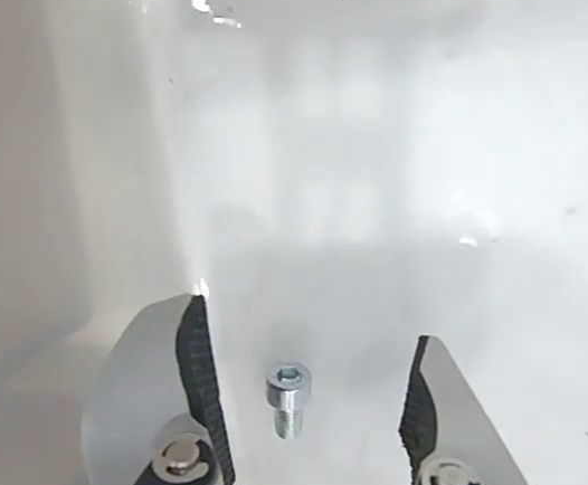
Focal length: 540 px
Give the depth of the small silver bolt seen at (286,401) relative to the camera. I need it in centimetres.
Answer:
14.5 cm
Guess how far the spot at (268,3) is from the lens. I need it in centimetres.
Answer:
13.2 cm
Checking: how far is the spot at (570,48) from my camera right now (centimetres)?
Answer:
11.8 cm
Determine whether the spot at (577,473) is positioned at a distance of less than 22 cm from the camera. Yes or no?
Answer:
Yes
